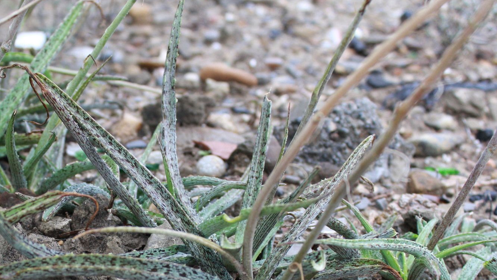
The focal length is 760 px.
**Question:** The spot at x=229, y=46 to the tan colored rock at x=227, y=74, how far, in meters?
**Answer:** 0.077

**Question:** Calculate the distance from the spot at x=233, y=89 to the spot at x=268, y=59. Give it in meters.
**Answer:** 0.068

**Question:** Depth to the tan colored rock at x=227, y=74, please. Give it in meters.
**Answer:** 0.569

